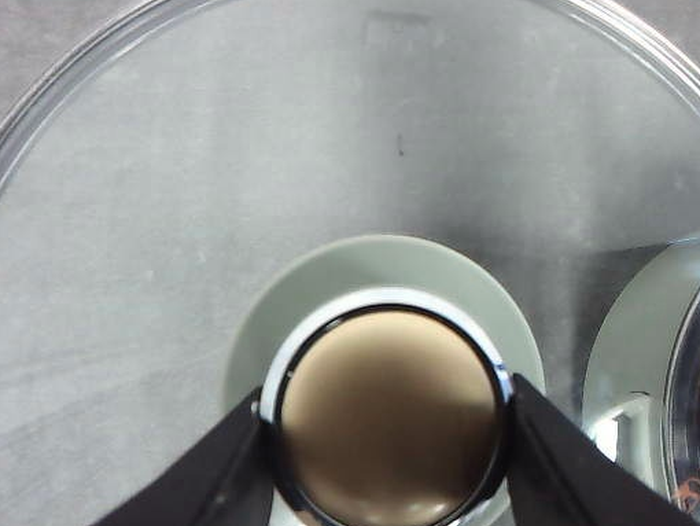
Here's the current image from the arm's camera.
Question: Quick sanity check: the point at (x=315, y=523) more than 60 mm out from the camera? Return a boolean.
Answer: true

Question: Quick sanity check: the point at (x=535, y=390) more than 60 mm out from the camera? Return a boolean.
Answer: true

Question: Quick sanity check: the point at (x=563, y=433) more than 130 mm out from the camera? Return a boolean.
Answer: false

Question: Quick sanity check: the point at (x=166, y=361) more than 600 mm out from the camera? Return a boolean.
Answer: false

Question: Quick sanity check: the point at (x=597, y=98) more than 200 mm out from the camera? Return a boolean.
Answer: true

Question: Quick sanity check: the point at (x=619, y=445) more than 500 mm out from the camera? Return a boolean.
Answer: false

